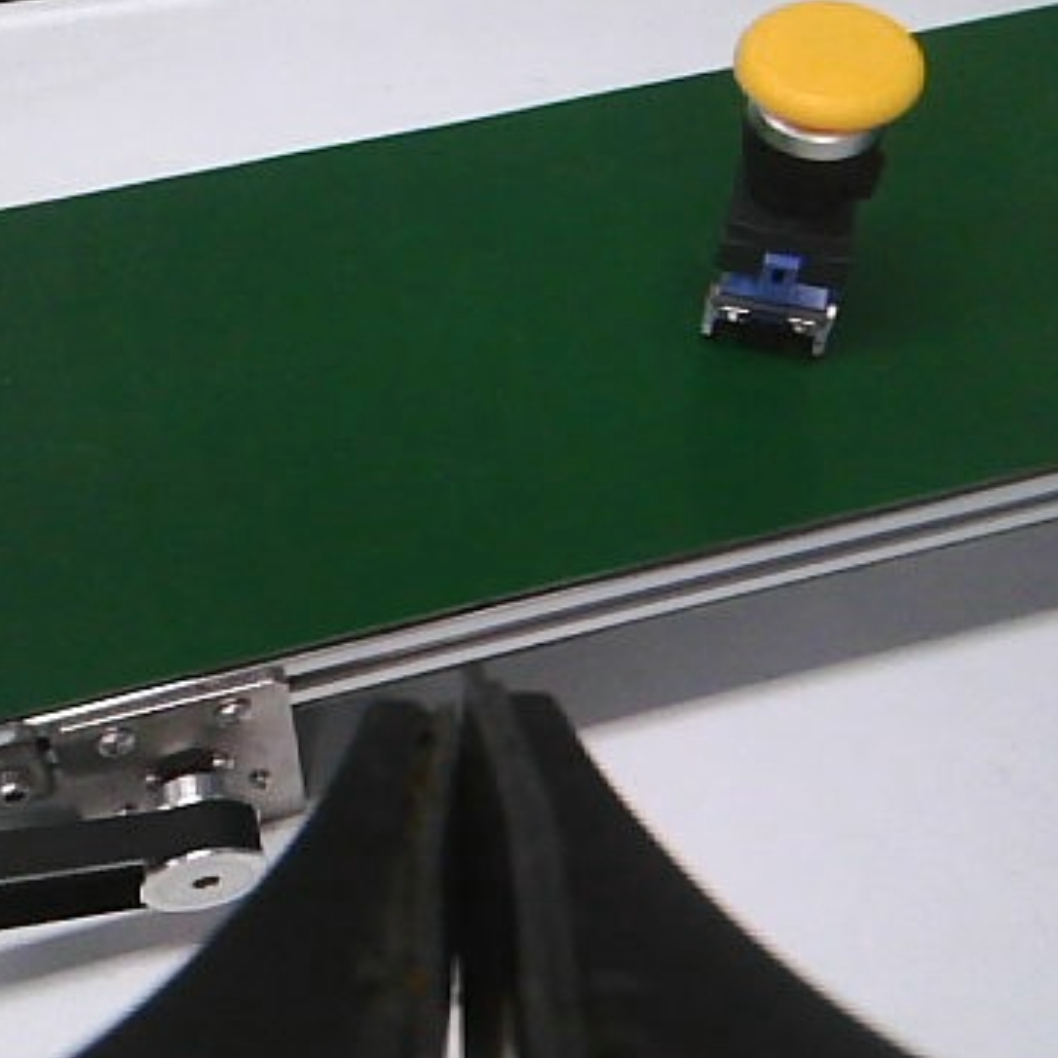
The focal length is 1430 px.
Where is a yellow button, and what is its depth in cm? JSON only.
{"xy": [822, 62], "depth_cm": 28.7}
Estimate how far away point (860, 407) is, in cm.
33.6
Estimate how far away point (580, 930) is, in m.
0.08
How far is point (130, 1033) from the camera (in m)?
0.07
